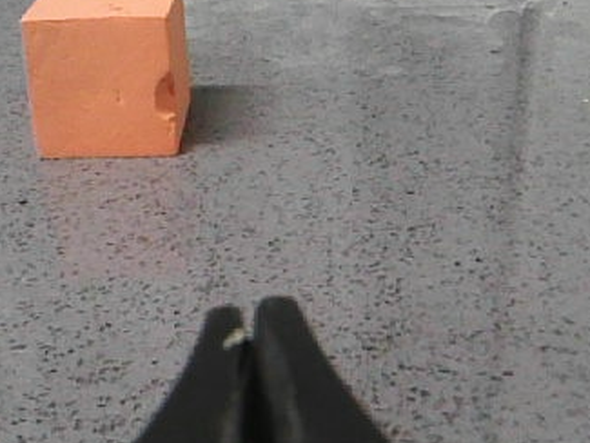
**Relative to where the hand is now, is the orange cube located at <106, 60> left or right?**
Left

**gripper pushed 0.3 m where it points... still short of the orange cube located at <106, 60>?**
No

